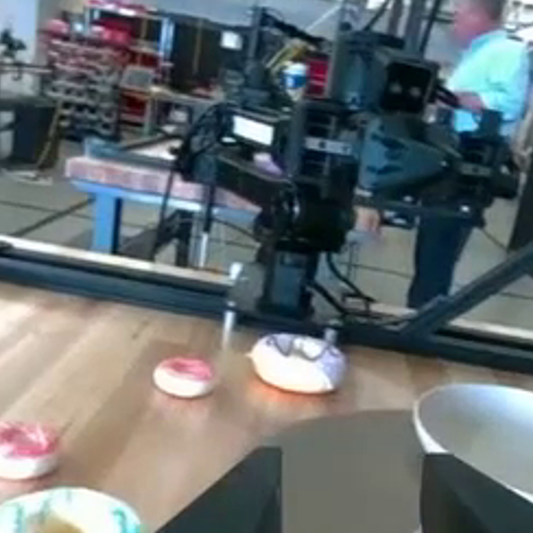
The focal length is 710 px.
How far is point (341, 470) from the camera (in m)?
0.517
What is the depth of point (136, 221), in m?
2.237
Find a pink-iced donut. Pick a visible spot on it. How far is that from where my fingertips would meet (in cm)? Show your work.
Where the fingertips would meet: at (367, 489), depth: about 11.0 cm
Pink-iced donut: at (184, 378), depth: about 59.2 cm
Forward = object depth - fingertip depth = 59.2 - 11.0 = 48.2 cm
Right of the fingertips: about -10.8 cm
Down from the fingertips: about -0.8 cm
Straight-line distance = sqrt(forward^2 + right^2 + down^2) = sqrt(48.2^2 + (-10.8)^2 + (-0.8)^2) = 49.4 cm
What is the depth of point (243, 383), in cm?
64.9
